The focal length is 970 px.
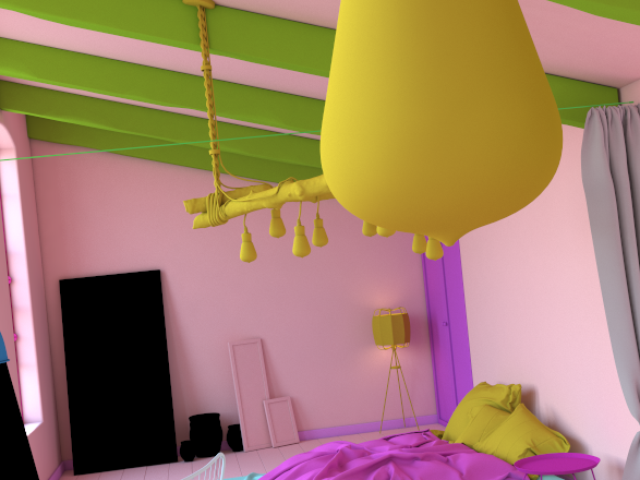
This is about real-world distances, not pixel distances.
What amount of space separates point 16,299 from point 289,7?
5.69 m

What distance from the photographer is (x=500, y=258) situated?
29.2 ft

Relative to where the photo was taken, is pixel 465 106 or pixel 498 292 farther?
pixel 498 292

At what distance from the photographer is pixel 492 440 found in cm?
776

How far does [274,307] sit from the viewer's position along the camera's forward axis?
11.6 m

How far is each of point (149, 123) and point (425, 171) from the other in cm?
950

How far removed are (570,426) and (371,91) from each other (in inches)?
300

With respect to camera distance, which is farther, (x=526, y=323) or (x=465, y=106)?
(x=526, y=323)

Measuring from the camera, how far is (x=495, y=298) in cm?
916

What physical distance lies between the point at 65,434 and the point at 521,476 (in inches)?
235

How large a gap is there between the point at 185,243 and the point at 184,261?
207mm

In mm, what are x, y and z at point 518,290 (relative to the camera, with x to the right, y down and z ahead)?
(1759, 449, 8512)

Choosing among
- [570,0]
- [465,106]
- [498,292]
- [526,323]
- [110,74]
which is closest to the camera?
[465,106]

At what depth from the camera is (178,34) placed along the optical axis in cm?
589

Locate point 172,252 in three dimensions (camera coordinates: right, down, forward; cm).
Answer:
(-173, 15, 1145)

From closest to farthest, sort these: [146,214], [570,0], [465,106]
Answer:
[465,106] < [570,0] < [146,214]

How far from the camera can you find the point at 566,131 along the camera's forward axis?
7.18 m

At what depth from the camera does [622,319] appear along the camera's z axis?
19.5 ft

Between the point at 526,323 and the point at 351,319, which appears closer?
the point at 526,323

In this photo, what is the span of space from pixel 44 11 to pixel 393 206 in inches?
229

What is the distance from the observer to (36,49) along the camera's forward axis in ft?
25.4

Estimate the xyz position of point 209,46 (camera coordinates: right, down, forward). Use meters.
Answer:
(-0.66, -1.17, 5.91)

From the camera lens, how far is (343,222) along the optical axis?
11752 millimetres
